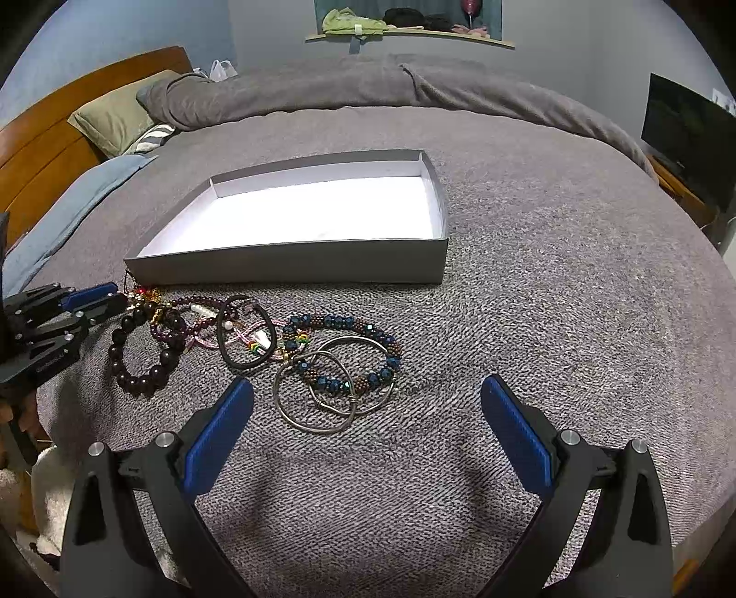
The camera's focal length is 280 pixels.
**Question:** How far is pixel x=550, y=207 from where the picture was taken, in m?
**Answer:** 0.254

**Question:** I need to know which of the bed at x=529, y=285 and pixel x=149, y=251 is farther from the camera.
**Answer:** pixel x=149, y=251

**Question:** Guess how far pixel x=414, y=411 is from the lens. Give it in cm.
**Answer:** 14.3

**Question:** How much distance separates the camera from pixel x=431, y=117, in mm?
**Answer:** 530

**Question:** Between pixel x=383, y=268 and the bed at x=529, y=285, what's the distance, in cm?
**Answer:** 10.8

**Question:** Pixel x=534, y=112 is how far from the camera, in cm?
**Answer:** 53.6

